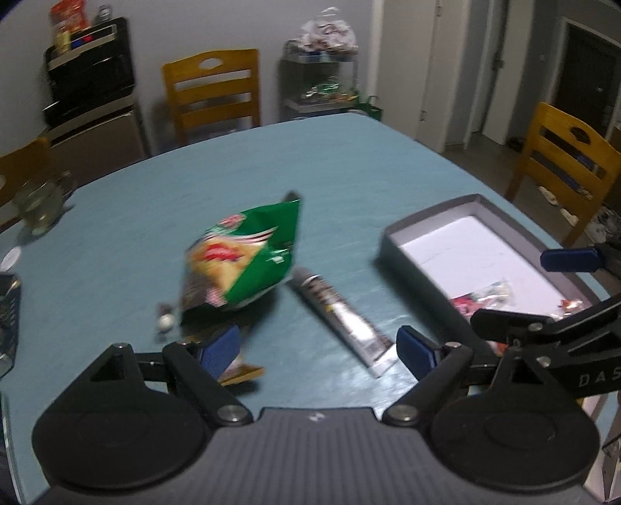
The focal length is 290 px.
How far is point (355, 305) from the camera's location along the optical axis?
0.883ft

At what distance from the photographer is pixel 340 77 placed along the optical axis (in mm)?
1306

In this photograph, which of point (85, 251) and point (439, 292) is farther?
point (85, 251)

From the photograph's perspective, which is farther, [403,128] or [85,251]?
[403,128]

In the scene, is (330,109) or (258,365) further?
(330,109)

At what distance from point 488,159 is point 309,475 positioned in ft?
9.690

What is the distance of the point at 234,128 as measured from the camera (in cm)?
132.2

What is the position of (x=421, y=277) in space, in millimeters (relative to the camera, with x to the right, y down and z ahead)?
(100, 19, 253)

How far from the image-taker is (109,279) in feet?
0.922

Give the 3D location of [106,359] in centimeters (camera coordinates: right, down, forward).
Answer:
(-7.0, 3.5, 7.3)

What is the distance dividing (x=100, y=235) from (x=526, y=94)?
384.3 cm

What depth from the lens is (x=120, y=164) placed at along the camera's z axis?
0.861m

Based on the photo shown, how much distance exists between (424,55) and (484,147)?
120.4 cm

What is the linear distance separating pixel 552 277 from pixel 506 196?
95.0 cm

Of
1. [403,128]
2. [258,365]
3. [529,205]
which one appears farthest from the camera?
[403,128]

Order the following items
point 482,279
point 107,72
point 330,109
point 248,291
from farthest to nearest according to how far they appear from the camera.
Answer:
point 330,109, point 107,72, point 482,279, point 248,291

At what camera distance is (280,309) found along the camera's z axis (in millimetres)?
266

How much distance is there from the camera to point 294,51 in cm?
107.8

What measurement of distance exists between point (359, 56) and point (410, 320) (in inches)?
66.21

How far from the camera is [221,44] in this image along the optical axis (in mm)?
1010

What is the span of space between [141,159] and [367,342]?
1.080 meters

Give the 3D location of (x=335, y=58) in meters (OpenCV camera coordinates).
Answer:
(0.101, -0.931, 1.102)

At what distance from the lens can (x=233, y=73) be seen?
110.6cm
